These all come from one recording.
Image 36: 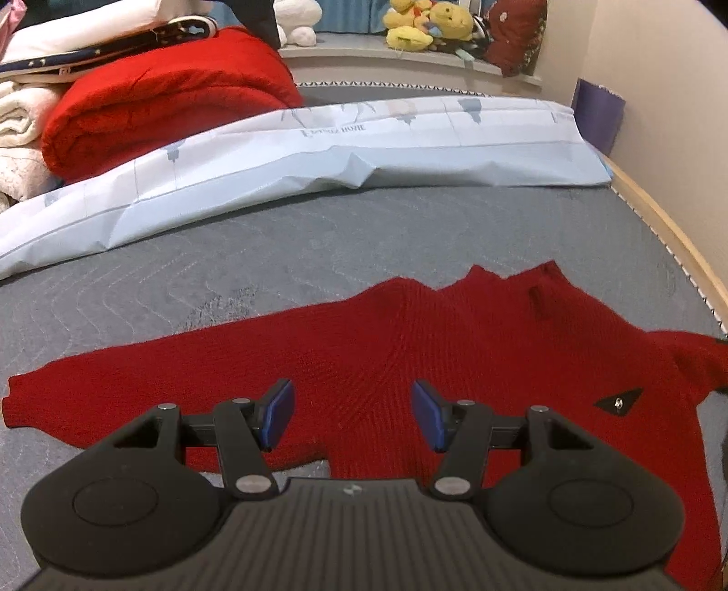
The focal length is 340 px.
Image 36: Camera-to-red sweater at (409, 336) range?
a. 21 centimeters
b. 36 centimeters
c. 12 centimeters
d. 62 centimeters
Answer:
b
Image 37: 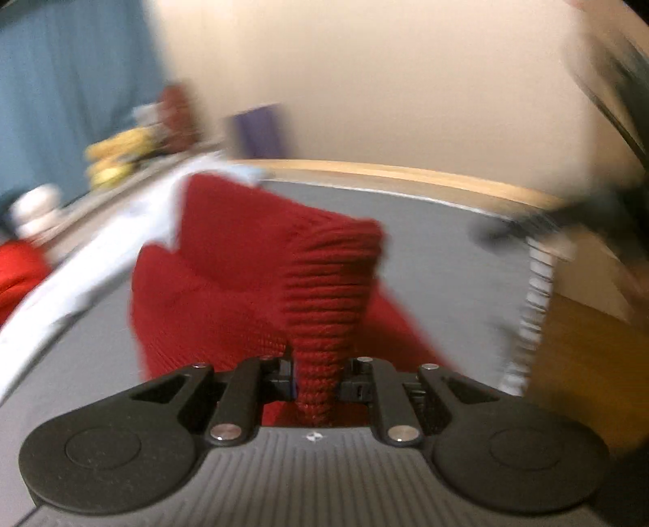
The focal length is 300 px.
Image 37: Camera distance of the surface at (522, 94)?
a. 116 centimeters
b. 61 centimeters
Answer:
b
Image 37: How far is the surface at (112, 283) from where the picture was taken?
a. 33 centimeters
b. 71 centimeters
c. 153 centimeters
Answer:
b
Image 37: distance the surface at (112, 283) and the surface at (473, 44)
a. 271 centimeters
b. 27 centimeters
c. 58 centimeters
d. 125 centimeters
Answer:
d
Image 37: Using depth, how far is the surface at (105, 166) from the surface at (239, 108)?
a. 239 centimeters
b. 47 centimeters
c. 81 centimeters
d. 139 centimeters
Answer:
c
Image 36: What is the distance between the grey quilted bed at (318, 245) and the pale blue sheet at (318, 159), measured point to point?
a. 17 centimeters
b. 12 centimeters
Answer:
a
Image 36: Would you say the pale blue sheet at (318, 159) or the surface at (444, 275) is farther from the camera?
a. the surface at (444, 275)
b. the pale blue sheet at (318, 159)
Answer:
b
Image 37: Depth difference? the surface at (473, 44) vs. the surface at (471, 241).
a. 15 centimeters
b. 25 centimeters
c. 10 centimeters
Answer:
c
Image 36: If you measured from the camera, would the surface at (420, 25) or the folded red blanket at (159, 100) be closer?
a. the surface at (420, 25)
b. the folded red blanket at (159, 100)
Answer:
b
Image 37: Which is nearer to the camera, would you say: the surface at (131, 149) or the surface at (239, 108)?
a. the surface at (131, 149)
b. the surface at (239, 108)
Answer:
a
